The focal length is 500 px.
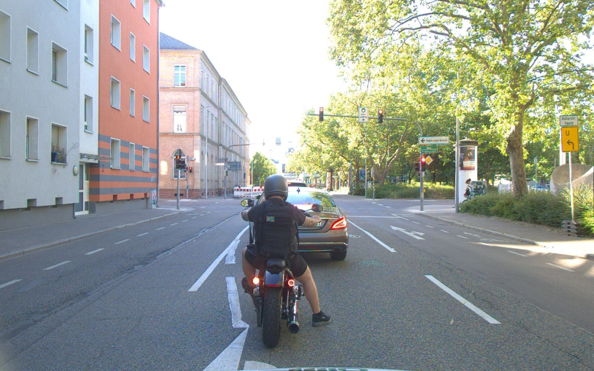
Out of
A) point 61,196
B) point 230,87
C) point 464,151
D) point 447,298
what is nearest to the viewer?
point 447,298

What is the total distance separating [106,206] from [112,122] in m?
3.76

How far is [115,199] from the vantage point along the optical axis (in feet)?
79.1

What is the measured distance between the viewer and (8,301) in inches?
267

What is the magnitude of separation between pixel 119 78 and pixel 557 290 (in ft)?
72.1

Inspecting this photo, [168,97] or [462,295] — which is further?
[168,97]

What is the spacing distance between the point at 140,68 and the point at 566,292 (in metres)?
25.1

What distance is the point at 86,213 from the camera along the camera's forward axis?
21.5 metres

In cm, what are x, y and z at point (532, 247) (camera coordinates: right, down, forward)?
(606, 163, 1314)

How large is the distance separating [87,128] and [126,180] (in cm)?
452

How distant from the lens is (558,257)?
1127 cm

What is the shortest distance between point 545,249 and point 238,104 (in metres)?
68.3

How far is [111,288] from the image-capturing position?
7.57m

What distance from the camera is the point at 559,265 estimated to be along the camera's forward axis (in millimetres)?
10024

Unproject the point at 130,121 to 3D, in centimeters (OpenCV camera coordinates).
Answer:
(-889, -301, 2585)

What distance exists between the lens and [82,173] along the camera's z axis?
2130cm

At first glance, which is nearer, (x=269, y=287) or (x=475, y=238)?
(x=269, y=287)

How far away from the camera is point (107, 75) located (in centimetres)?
2268

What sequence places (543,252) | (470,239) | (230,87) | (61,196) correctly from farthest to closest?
1. (230,87)
2. (61,196)
3. (470,239)
4. (543,252)

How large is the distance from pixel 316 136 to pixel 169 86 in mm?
35157

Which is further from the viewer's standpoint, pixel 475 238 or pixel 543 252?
pixel 475 238

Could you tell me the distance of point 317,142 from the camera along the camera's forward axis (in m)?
77.4

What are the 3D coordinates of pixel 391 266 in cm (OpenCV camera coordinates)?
(169, 151, 940)
